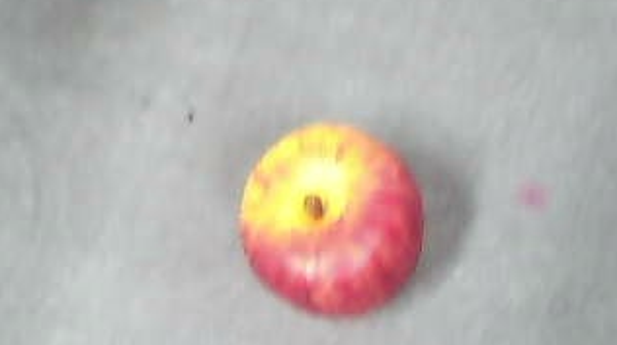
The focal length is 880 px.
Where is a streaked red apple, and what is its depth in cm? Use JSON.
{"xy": [334, 219], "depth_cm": 32.6}
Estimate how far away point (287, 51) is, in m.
0.423
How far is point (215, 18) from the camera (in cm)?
43.9
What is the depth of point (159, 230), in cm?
40.4
